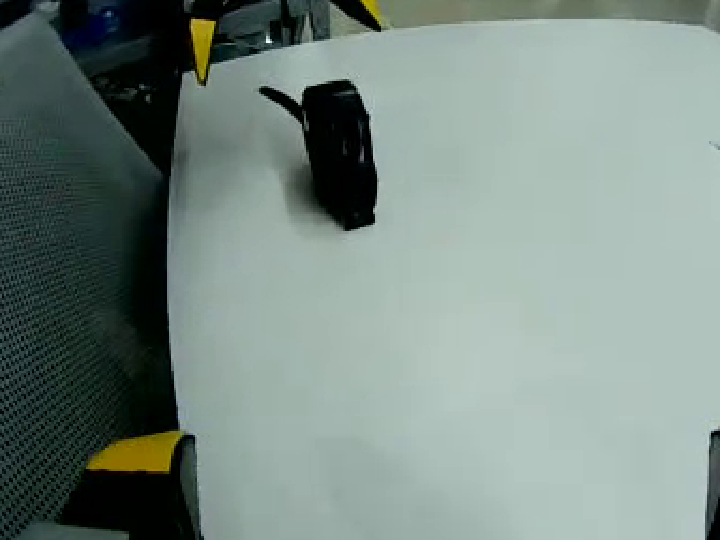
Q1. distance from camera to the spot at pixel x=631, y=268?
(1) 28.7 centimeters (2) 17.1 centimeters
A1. 1

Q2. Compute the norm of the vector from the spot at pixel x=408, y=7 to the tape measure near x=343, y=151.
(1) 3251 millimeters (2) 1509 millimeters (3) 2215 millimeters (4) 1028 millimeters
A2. 1

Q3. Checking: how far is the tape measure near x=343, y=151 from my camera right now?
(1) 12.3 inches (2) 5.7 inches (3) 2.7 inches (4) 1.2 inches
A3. 1

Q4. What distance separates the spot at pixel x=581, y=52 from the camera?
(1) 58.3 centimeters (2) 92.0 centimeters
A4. 1

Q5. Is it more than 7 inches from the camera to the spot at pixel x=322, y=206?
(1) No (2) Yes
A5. 2

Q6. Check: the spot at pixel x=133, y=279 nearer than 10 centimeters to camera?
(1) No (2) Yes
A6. 1

